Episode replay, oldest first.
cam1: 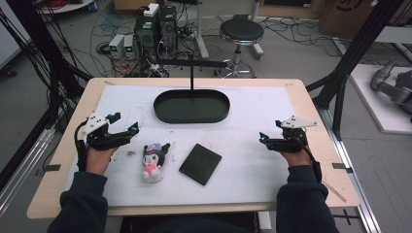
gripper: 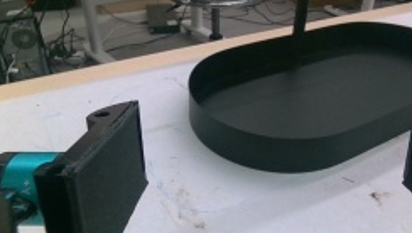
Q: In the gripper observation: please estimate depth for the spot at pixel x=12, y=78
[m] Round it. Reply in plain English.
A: It's about 1.45 meters away.
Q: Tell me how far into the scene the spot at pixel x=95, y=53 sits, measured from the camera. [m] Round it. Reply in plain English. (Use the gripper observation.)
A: The camera is 1.77 meters from the spot at pixel x=95, y=53.
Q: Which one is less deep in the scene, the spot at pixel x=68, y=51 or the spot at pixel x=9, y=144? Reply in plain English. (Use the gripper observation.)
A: Pretty sure it's the spot at pixel x=9, y=144.
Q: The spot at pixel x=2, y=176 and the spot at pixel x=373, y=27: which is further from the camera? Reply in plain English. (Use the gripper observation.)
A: The spot at pixel x=373, y=27, I'd say.
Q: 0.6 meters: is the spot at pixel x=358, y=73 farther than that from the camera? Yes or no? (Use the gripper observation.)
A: No.
